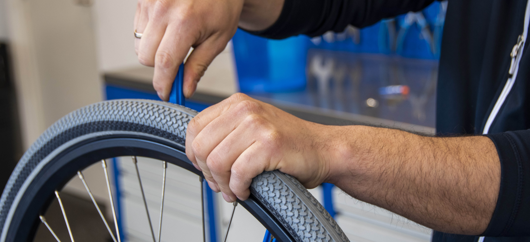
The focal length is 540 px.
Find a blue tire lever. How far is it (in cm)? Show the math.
Location: (178, 88)
Endpoints: (176, 103), (181, 63)
Size in pixels = √((181 − 176)² + (103 − 63)²) = 40 px
Real size ≈ 2.9 cm
Distance = focal length × real size / size in pixels = 540 × 2.9 / 40 = 39.1 cm
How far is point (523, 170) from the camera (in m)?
0.333
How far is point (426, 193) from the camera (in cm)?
33.6
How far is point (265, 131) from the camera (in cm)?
30.6
